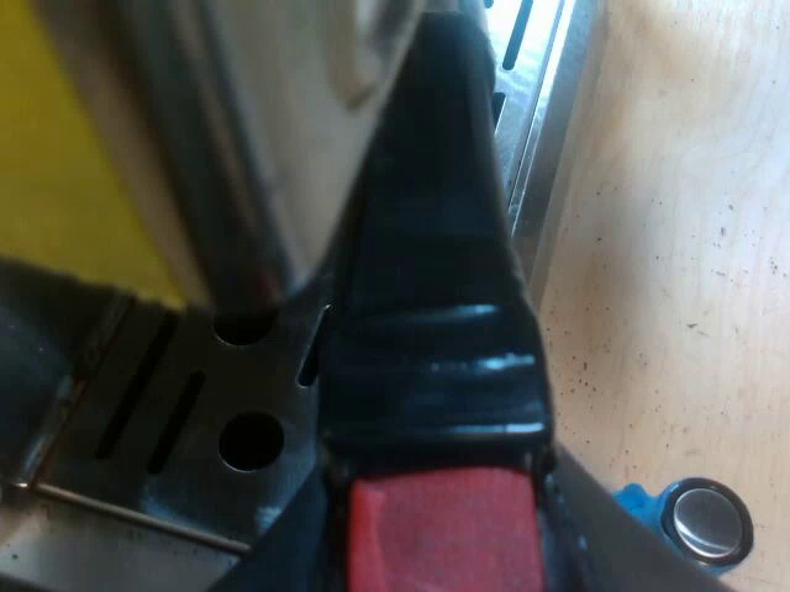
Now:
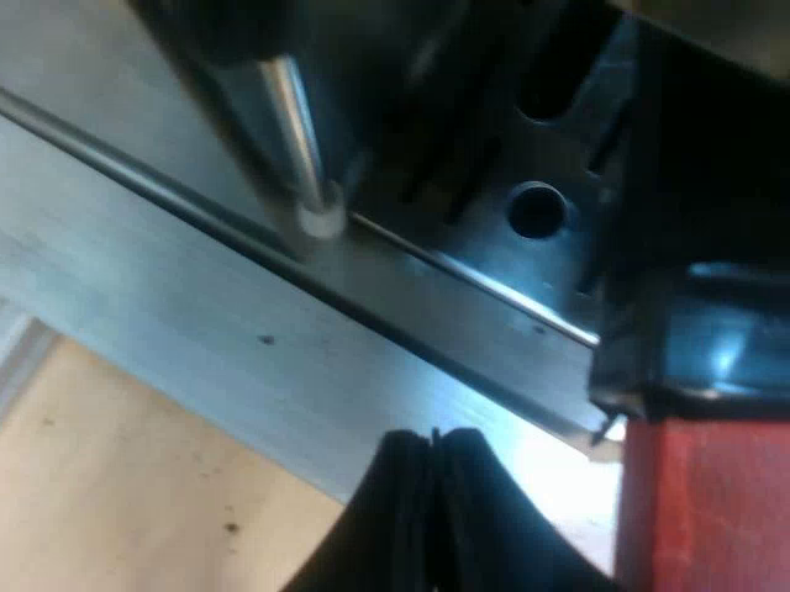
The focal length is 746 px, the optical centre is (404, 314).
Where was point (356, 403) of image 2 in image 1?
out of view
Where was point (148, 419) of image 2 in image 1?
out of view
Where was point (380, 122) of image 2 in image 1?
[69, 380]
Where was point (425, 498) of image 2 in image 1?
on the gripper
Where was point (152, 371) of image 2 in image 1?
out of view
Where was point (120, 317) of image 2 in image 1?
out of view
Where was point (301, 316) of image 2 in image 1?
out of view
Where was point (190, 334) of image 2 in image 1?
out of view
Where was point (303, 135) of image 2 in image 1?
out of view
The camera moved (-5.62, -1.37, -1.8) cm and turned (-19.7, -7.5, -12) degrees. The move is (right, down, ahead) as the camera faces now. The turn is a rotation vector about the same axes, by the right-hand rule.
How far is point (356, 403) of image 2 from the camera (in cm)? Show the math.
In image 1: out of view, so can't triangulate
Depth by eye ≈ 23.4 cm
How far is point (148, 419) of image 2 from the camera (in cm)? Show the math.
In image 1: out of view, so can't triangulate
Depth by eye ≈ 28.6 cm
